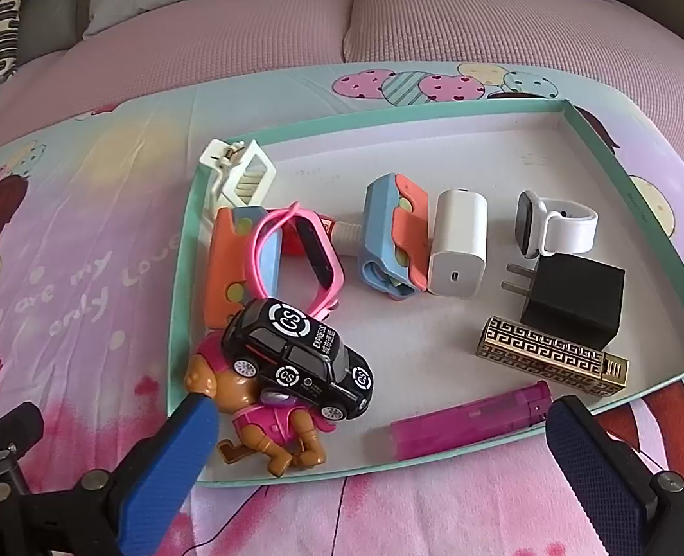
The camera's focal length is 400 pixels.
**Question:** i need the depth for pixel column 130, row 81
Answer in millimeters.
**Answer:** 454

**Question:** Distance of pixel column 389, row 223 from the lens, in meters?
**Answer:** 0.204

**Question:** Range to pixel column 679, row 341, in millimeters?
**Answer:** 171

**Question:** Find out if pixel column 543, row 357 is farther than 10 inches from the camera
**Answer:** nope

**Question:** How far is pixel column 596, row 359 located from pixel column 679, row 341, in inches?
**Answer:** 3.1

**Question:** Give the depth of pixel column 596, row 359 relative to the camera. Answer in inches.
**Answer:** 6.3

